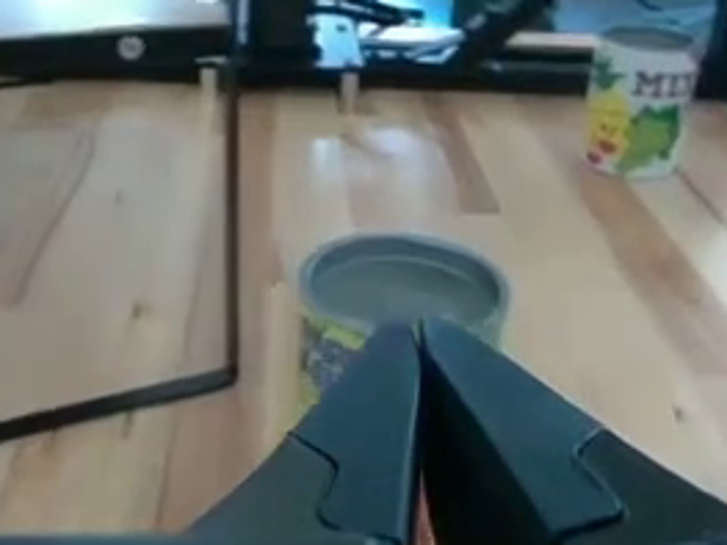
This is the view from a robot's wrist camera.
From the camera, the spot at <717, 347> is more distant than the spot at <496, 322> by 0.15 metres.
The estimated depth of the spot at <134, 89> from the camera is 0.65 metres.
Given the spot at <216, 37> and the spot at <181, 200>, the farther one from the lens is the spot at <181, 200>.
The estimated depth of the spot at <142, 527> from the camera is 0.29 metres.
